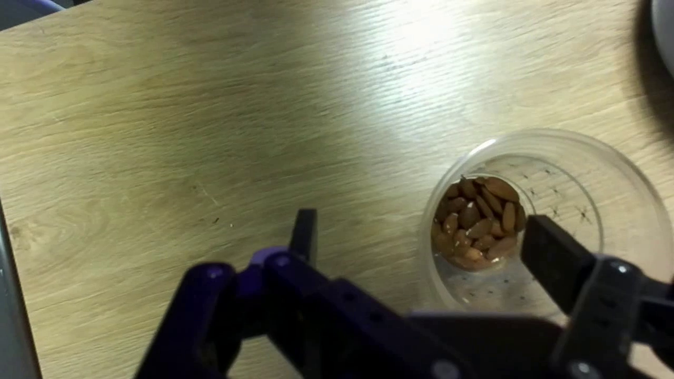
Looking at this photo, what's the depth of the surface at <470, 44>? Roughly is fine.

~11 inches

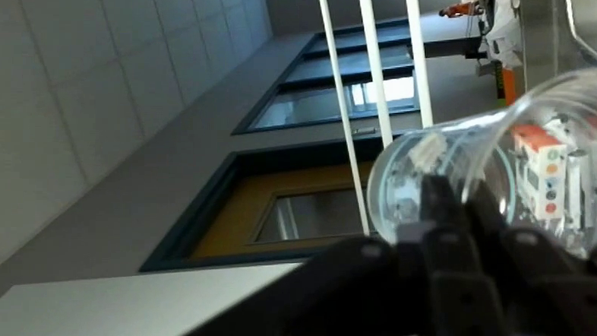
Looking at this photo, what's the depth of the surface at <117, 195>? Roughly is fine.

~127 inches

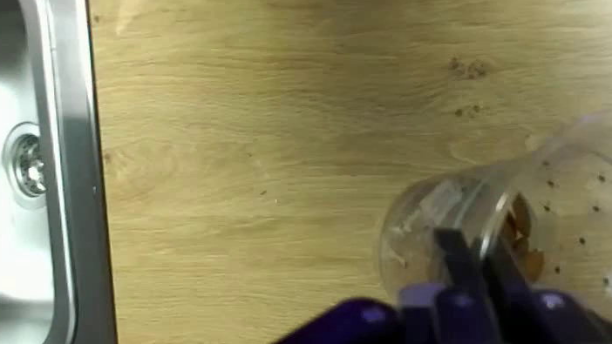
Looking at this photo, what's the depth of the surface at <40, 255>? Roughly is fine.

~34 inches

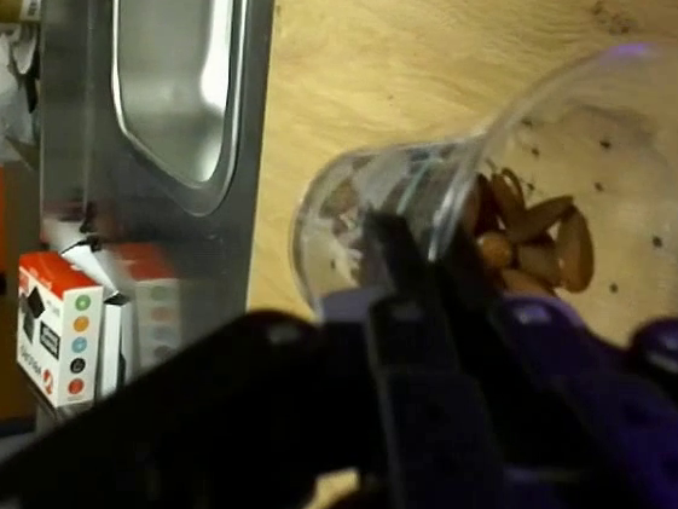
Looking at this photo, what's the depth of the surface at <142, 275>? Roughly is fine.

~43 inches

